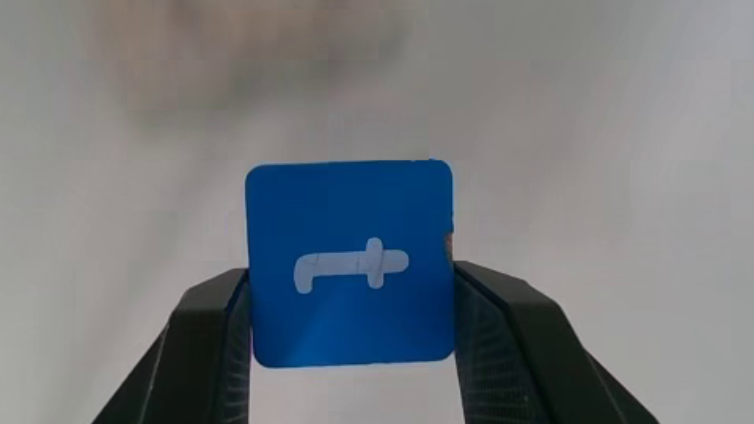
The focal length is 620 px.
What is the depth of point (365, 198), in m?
0.097
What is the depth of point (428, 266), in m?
0.097
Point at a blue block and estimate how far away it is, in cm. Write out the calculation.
Position in the image: (351, 270)
Opposite edges: (249, 267), (450, 260)
Size in pixels = √((450 − 249)² + (267 − 260)²) = 201 px
Actual size ≈ 3.1 cm
Depth = focal length × actual size ÷ size in pixels = 620 × 3.1 ÷ 201 = 9.6 cm
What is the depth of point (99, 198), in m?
0.140
